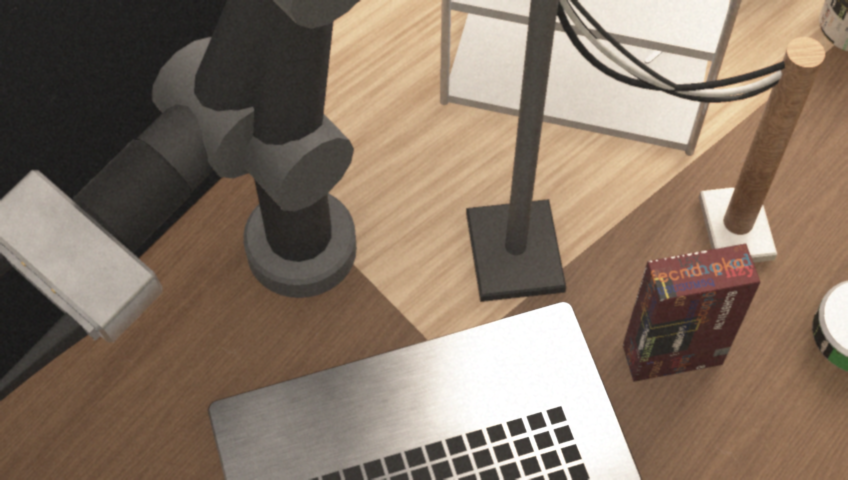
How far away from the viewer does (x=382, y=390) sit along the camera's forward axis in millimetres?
1260

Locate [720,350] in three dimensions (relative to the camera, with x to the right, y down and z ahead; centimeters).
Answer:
(26.8, 10.0, 125.2)

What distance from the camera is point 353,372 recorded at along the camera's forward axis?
4.163 ft

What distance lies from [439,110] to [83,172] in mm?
552

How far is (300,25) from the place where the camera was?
3.342 feet

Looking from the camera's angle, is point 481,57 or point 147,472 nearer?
point 147,472

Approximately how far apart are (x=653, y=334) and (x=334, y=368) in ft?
0.96

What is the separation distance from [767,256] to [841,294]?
81mm

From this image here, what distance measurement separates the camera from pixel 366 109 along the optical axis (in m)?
1.42

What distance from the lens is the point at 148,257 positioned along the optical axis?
1.34 metres

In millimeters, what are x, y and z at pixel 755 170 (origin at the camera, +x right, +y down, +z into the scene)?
(296, -62, 1237)

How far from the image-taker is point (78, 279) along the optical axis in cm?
108.8

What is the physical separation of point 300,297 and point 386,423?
154 millimetres

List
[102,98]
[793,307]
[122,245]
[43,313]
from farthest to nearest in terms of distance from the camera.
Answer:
[43,313], [102,98], [793,307], [122,245]

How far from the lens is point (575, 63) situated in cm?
143.6

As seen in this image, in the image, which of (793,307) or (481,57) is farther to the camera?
(481,57)

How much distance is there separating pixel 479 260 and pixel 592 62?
30.2cm

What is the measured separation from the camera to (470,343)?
1.28 metres

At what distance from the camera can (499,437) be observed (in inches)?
48.70

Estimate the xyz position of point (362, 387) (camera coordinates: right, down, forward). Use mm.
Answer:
(-56, 134, 1262)

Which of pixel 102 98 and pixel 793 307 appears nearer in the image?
pixel 793 307

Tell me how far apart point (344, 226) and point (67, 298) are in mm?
314

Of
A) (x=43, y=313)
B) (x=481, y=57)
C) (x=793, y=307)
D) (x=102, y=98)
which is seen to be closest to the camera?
(x=793, y=307)
